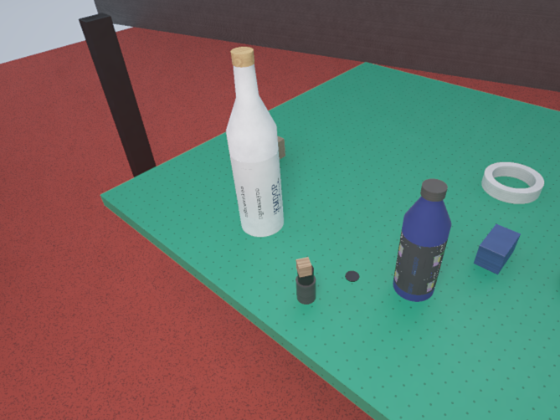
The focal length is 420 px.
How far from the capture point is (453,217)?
28.65 inches

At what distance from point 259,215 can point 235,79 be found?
0.720 feet

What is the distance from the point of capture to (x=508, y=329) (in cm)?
54.6

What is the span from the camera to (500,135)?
3.076 ft

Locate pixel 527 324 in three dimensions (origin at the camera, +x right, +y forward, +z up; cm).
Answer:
(33.5, 54.9, -15.5)

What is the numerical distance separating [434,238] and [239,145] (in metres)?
0.300

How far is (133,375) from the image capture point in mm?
1440

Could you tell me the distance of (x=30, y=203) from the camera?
2273mm

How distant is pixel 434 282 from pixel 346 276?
5.12 inches

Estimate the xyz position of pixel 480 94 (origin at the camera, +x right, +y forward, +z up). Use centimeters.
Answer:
(53.5, 110.5, 30.7)

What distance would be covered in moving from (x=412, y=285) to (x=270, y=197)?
257 millimetres

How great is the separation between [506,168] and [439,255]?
0.382m

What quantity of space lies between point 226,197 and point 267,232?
14.3 centimetres

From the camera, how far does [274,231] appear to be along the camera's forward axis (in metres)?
0.723

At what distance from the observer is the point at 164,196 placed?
83.4 cm

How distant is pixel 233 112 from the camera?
610 millimetres

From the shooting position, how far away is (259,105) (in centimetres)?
60.0

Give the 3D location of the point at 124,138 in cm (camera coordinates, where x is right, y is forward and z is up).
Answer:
(-71.2, 195.4, 32.7)
